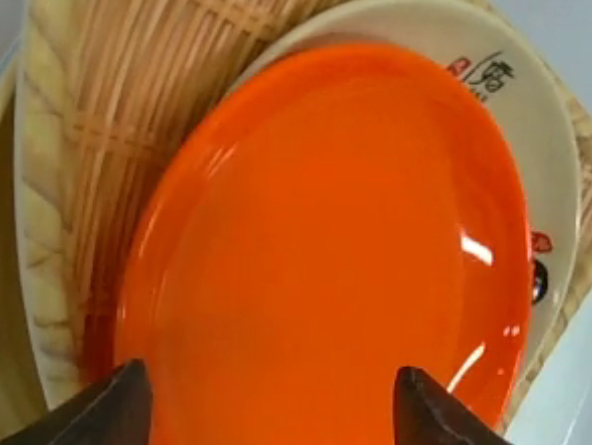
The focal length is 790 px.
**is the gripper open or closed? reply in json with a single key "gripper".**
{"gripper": "open"}

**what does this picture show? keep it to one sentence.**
a close-up from a gripper's camera of a shiny orange plate on top of a cream plate with some writing on it, both resting on something that looks like woven bamboo.

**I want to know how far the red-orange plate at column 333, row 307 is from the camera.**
around 0.214 m

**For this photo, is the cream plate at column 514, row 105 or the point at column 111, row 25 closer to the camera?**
the point at column 111, row 25

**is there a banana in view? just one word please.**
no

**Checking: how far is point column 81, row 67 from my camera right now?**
around 0.161 m

